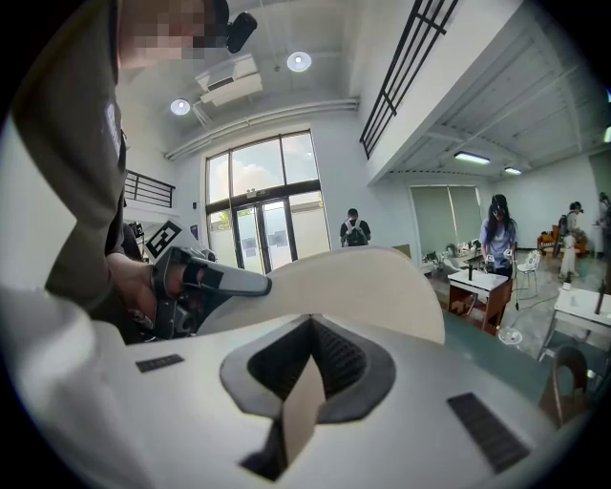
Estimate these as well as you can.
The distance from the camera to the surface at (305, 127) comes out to 342 cm.
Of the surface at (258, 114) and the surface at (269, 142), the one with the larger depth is the surface at (269, 142).
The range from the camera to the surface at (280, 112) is 300 cm.
